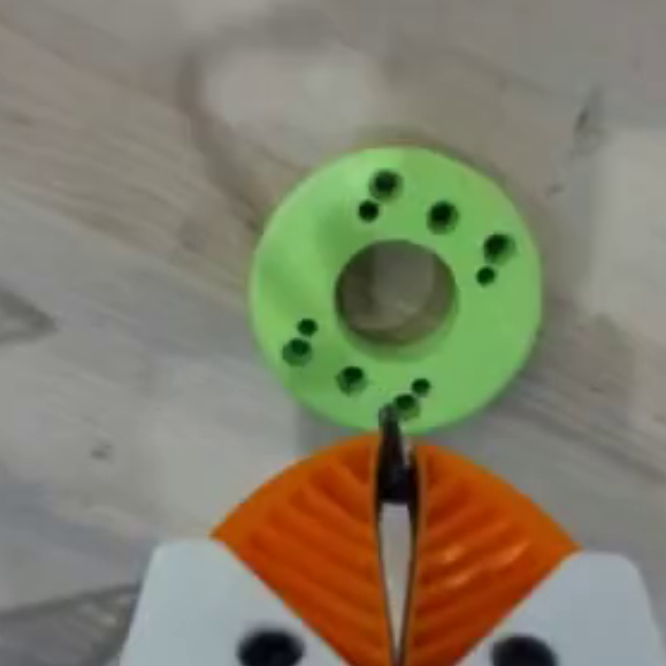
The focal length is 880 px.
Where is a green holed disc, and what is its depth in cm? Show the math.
Location: (394, 192)
Opposite edges: (250, 288), (540, 288)
Apparent span = 540 − 250 = 290 px
Real span ≈ 8.7 cm
Depth = focal length × real span / apparent span = 880 × 8.7 / 290 = 26.4 cm
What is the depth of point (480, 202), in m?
0.25
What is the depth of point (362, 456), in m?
0.17
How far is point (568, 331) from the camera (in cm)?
28.8
